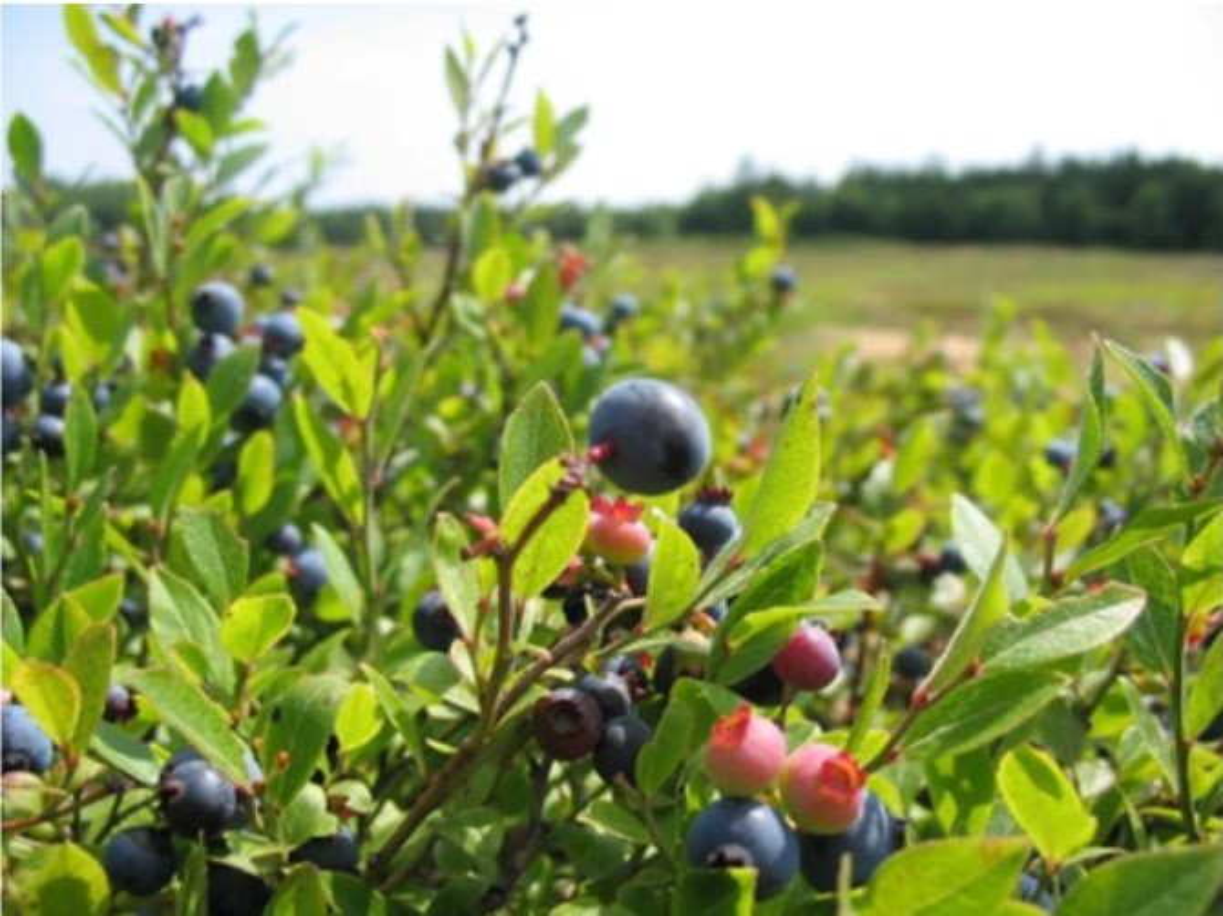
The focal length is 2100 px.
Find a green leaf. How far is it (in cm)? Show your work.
Pixel: (787, 475)
Edges: (752, 555), (818, 380)
Size in the image = sqrt((818 - 752)^2 + (555 - 380)^2) = 187 px
Actual size ≈ 1.6 cm
Distance = focal length * actual size / size in the image = 2100 * 1.6 / 187 = 18.0 cm
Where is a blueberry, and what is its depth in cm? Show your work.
Pixel: (648, 437)
Edges: (595, 407), (703, 466)
Size in the image = sqrt((703 - 595)^2 + (466 - 407)^2) = 123 px
Actual size ≈ 1.1 cm
Distance = focal length * actual size / size in the image = 2100 * 1.1 / 123 = 18.8 cm
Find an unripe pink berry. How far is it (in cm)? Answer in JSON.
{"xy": [745, 752], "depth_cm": 16.7}
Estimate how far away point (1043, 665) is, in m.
0.170
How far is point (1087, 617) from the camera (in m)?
0.167
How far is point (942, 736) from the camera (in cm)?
16.8
